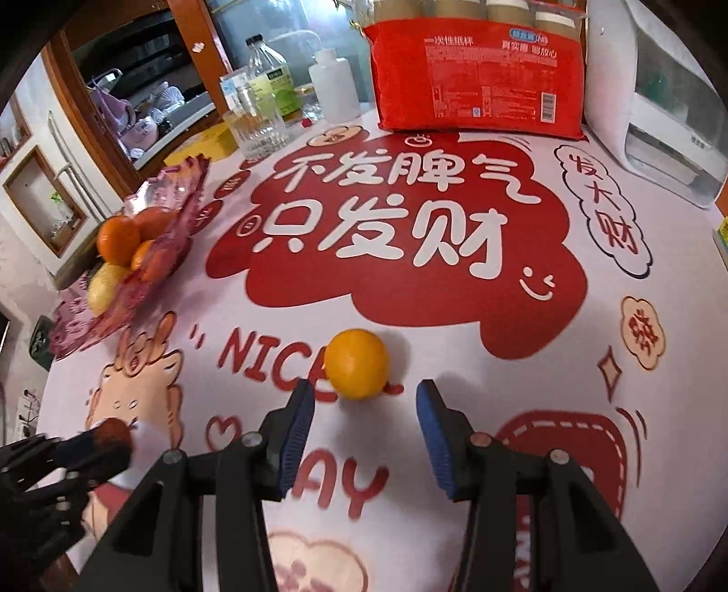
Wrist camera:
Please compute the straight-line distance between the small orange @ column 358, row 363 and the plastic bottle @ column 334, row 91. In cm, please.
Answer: 40.7 centimetres
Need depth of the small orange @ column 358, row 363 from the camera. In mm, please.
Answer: 125 millimetres
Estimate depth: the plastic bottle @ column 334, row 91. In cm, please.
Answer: 31.8 centimetres
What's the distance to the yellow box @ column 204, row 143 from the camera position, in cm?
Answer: 37.0 centimetres
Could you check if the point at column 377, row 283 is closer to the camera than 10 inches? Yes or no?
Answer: yes
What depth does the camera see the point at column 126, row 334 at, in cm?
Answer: 21.5 centimetres
